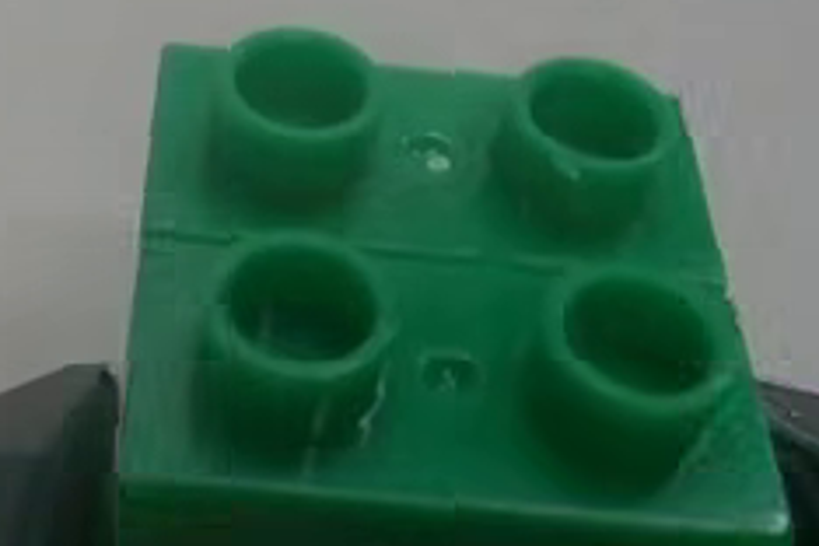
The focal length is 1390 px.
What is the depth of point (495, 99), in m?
0.090
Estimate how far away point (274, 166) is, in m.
0.082
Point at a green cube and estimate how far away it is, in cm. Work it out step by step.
Position in the image: (453, 495)
Edge pixels: (127, 410), (773, 455)
Size in pixels = √((773 − 127)² + (455 − 410)²) = 648 px
Actual size ≈ 3.4 cm
Distance = focal length × actual size / size in pixels = 1390 × 3.4 / 648 = 7.3 cm
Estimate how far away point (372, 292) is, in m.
0.073
